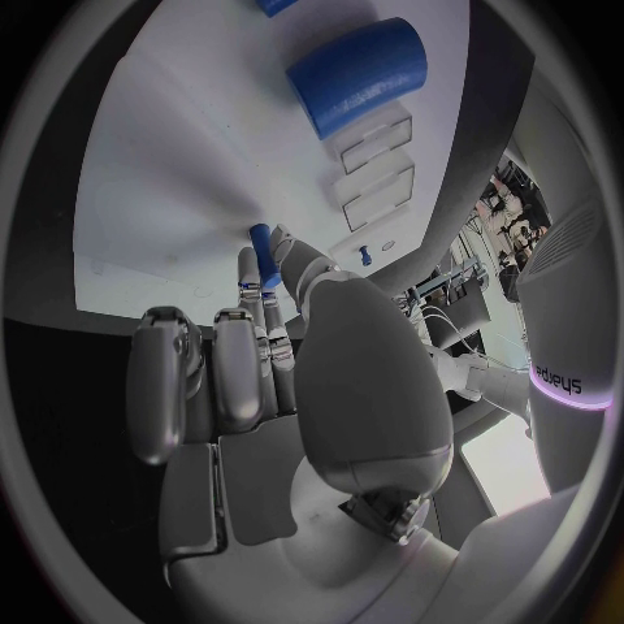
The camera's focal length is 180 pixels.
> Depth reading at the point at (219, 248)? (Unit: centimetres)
14.5
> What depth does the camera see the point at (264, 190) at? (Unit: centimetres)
11.5
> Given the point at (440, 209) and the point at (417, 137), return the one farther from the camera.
point at (440, 209)
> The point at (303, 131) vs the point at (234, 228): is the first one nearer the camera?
Yes.
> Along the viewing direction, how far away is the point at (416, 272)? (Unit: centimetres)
47.7
